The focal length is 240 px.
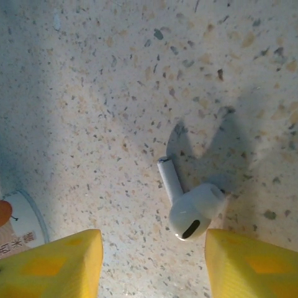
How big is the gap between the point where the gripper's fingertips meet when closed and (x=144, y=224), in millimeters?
29

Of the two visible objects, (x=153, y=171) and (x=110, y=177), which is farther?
(x=110, y=177)

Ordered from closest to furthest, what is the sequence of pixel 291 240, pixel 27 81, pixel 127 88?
pixel 291 240 → pixel 127 88 → pixel 27 81

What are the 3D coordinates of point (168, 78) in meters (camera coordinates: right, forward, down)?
(0.007, 0.092, -0.027)

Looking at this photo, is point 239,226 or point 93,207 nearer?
point 239,226

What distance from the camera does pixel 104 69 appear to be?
11.5 centimetres

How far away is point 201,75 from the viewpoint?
3.27 inches

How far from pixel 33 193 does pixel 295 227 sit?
0.206m

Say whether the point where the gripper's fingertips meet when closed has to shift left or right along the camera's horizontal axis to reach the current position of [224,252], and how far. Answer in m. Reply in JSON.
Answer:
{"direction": "right", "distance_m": 0.021}

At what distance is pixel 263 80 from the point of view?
7.0 centimetres

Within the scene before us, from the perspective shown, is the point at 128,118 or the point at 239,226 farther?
the point at 128,118

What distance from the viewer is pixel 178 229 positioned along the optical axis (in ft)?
0.301

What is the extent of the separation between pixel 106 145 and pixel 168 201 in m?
0.044

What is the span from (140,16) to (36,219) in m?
0.188

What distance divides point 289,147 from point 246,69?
2.6 centimetres

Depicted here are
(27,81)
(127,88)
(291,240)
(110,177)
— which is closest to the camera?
(291,240)

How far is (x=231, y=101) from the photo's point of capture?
3.08 inches

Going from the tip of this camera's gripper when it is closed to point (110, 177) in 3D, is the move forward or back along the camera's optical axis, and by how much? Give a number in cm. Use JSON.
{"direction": "forward", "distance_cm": 3.9}

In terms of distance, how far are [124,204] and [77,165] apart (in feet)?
0.143

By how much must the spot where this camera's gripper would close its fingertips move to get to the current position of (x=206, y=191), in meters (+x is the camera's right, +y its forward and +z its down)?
(0.019, -0.004, -0.020)

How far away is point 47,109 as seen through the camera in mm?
161

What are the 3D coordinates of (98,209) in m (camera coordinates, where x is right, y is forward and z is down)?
(-0.030, 0.147, 0.036)

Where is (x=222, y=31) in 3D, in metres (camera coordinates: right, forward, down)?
(0.023, 0.075, -0.036)

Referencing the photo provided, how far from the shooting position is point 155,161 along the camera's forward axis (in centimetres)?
10.6

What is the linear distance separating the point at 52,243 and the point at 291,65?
8.8 cm

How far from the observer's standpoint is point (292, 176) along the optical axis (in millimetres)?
71

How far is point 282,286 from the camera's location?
0.057 meters
